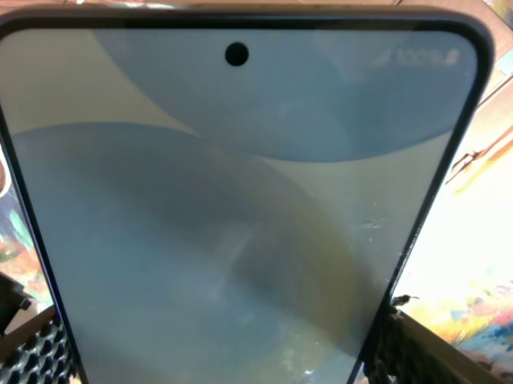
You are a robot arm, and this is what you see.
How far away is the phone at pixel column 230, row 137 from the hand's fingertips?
0.054 metres.
